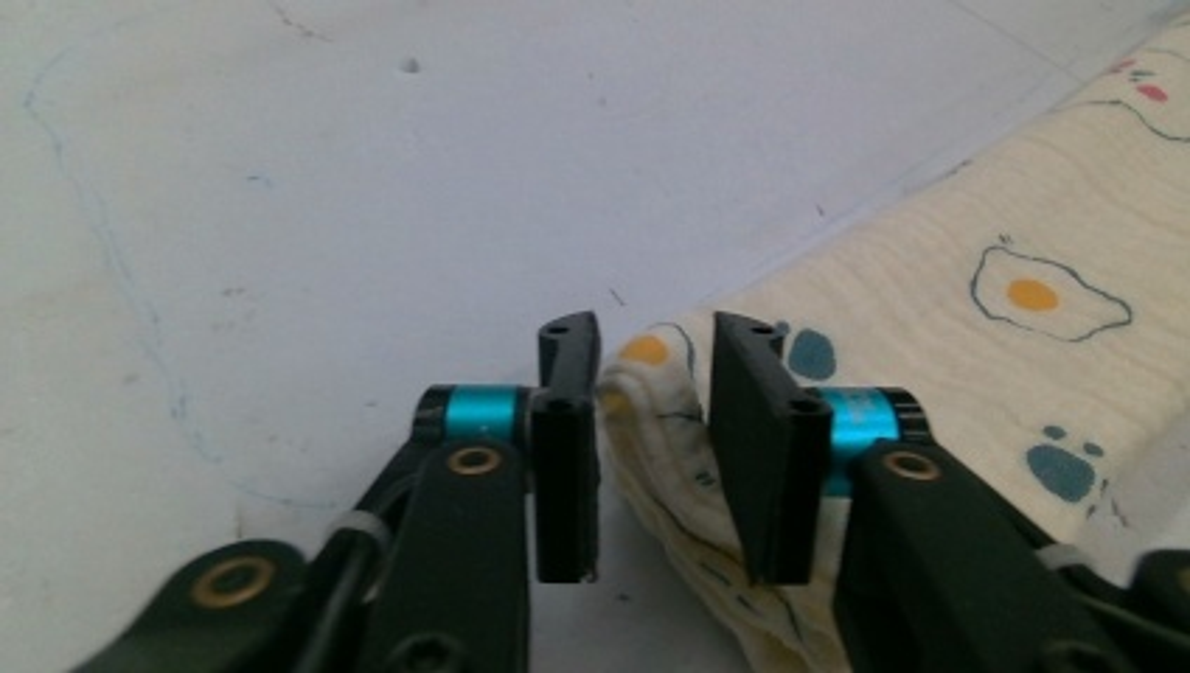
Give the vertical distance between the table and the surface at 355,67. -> around 0.0 in
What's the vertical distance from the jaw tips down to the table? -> around 0.8 in
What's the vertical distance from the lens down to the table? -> around 4.7 in
